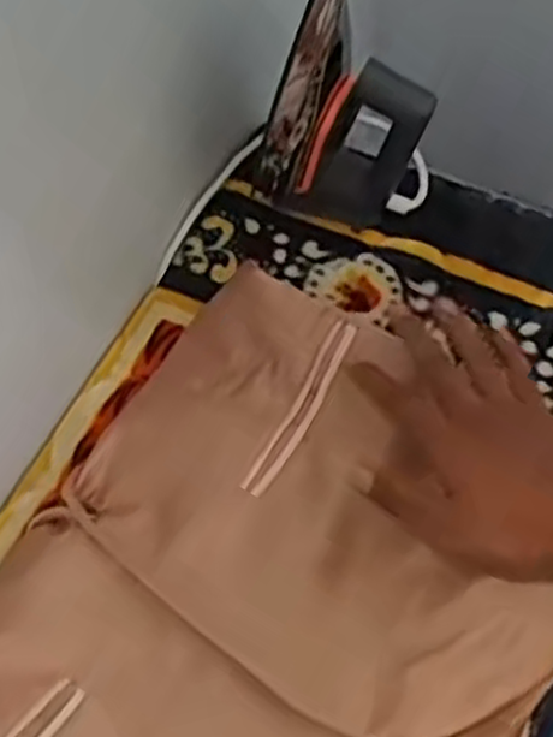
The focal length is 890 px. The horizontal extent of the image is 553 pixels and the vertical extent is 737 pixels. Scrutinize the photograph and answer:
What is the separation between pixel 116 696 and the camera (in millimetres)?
549

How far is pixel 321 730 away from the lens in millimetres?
542

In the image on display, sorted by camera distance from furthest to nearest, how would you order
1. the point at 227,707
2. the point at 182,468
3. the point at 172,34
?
the point at 172,34
the point at 182,468
the point at 227,707

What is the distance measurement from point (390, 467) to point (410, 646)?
0.12m

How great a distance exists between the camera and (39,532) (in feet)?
2.02

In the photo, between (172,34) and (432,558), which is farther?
(172,34)

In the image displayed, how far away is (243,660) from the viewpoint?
1.824 feet

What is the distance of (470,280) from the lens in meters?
0.71

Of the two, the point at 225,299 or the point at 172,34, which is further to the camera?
the point at 172,34

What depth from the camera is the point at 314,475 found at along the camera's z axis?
0.60 meters

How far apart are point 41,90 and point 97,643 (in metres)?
0.56

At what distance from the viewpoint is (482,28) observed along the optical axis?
2.083 feet

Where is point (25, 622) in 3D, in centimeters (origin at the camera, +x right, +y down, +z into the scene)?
(-16.3, 16.7, 57.6)

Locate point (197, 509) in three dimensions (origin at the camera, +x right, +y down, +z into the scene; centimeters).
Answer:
(-5.3, 9.6, 59.7)

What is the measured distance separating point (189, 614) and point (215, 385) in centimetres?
16.4

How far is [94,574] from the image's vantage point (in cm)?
58.7

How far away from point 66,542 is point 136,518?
0.164ft

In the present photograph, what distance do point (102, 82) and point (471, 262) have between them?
15.50 inches

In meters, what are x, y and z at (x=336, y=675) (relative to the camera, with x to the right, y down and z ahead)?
(0.038, 0.195, 0.550)

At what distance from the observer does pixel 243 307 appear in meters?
0.66

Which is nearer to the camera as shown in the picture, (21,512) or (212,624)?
(212,624)

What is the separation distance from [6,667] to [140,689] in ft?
0.28

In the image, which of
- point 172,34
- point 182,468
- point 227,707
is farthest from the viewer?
point 172,34
